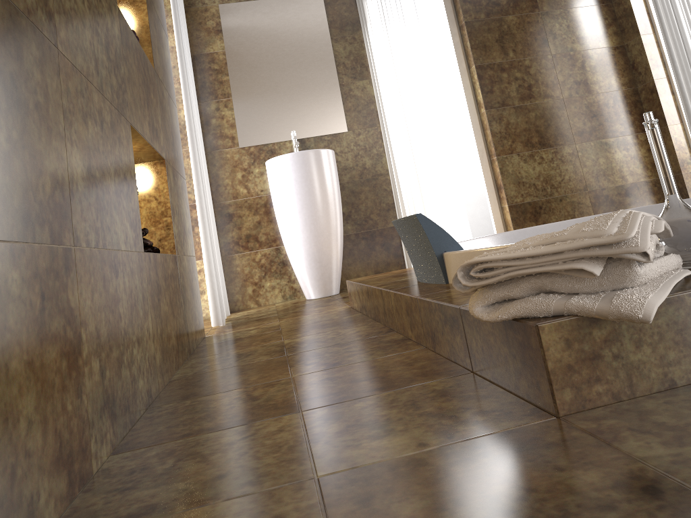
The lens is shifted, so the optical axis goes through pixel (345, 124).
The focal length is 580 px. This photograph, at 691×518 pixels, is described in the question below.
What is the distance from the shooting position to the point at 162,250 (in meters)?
2.11

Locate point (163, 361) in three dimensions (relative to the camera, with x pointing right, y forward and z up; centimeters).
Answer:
(-50, 159, -65)

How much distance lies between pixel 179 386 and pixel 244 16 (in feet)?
10.2

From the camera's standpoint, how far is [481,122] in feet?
14.6

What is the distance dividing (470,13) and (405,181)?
1.43 meters

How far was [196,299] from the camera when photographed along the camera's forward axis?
2.48 m

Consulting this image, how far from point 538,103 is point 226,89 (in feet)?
7.62

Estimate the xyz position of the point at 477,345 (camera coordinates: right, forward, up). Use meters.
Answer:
(0.24, 1.07, -0.41)

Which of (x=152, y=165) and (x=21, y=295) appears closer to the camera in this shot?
(x=21, y=295)

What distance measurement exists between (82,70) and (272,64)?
9.85 ft

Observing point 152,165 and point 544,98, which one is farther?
point 544,98

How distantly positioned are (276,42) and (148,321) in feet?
9.72

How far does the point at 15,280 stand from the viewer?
2.42 ft

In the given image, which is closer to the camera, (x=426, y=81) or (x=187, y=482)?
(x=187, y=482)

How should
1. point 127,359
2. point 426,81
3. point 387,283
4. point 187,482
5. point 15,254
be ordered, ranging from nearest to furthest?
point 15,254, point 187,482, point 127,359, point 387,283, point 426,81

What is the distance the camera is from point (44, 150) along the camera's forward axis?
907 mm

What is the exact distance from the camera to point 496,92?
4383 mm

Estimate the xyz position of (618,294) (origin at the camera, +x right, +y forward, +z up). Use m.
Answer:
(0.38, 0.81, -0.24)

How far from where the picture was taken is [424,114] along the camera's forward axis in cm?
422

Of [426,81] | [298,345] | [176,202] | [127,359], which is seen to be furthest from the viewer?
[426,81]

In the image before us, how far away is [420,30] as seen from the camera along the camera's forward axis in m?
4.37

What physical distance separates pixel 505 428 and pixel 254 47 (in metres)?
3.65

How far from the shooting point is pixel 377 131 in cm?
419
